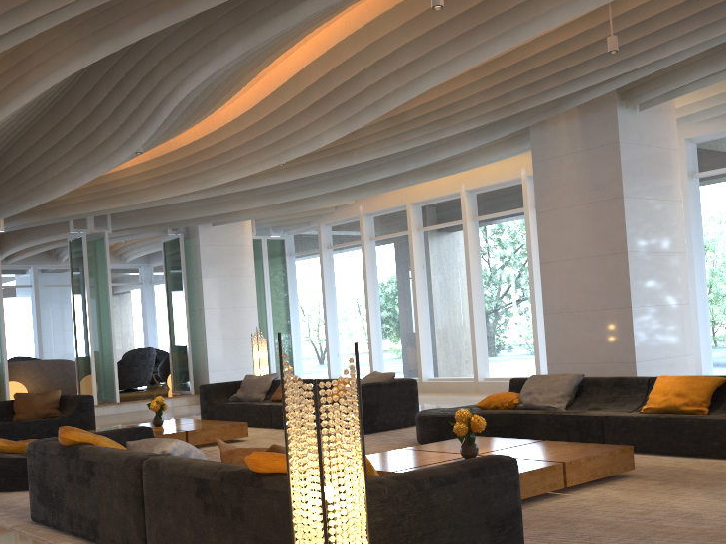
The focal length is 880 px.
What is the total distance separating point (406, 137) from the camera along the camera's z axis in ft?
37.2

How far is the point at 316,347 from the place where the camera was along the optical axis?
18933 mm

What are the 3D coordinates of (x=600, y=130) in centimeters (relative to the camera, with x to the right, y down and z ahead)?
(273, -162, 1026)

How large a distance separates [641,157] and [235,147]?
526 centimetres

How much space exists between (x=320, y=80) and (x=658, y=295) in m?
4.61

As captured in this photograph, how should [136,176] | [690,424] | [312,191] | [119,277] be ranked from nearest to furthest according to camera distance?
1. [690,424]
2. [136,176]
3. [312,191]
4. [119,277]

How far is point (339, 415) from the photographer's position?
9.21 feet

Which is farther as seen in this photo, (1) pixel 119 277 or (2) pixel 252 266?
(1) pixel 119 277

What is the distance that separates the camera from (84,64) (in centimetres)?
728

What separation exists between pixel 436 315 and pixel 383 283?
1.56 meters

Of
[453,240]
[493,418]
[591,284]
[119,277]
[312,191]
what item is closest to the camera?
[493,418]

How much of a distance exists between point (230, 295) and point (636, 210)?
9.60m

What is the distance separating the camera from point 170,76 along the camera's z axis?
331 inches

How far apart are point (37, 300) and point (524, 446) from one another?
18.7 metres

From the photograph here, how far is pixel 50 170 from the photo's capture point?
12.4m

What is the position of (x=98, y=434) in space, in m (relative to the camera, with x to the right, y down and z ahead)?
(-1.92, 1.18, 6.33)

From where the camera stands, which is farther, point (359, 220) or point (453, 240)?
point (359, 220)

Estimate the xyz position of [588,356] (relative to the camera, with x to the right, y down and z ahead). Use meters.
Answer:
(2.66, 1.01, 10.38)

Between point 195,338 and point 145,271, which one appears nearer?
point 195,338

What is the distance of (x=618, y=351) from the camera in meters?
10.1

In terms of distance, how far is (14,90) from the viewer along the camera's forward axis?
26.9 feet

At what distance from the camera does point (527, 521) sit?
504 cm

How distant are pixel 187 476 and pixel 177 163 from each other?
30.3 ft
